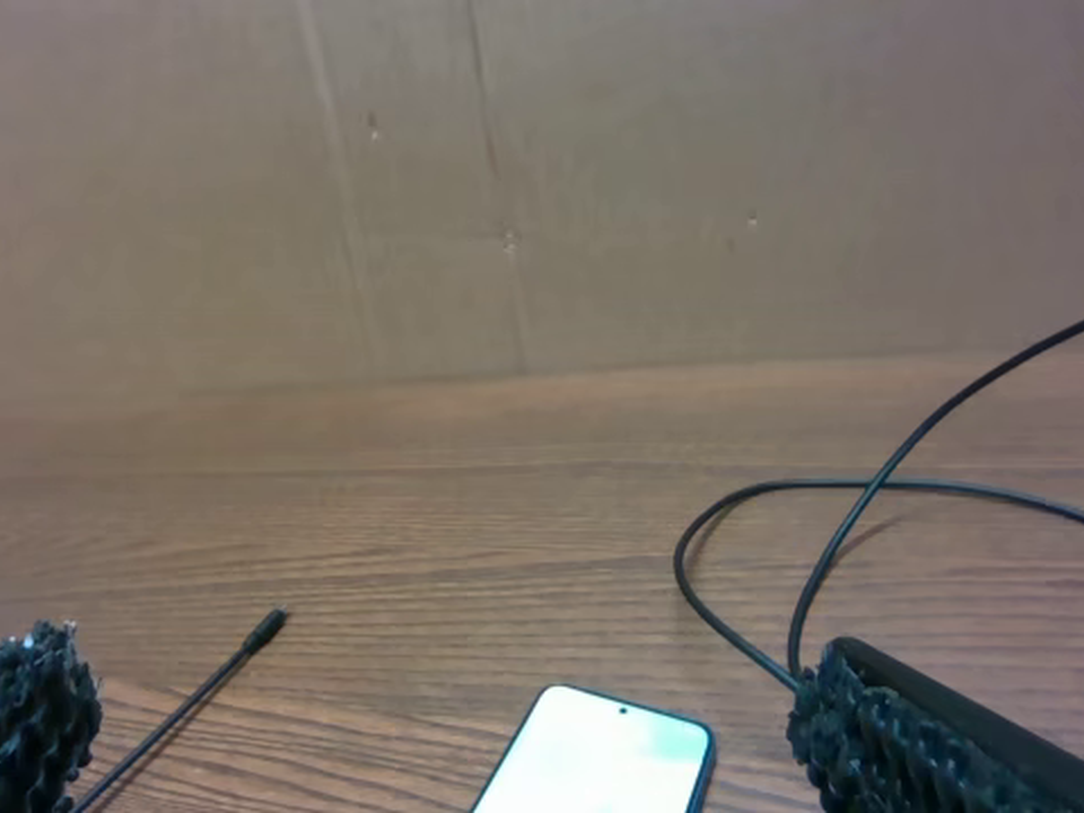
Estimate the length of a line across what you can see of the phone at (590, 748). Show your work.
Actual size ~ 7.8 cm
Endpoints: (506, 748), (714, 748)
Apparent size = 714 - 506 = 208 px
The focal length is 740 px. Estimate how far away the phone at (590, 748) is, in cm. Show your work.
Distance = focal length * actual size / apparent size = 740 * 7.8 / 208 = 27.8 cm
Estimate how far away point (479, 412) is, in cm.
59.1
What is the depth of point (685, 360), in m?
0.594
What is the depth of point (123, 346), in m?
0.792
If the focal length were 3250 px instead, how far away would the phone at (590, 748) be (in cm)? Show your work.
Distance = focal length * actual size / apparent size = 3250 * 7.8 / 208 = 121.9 cm
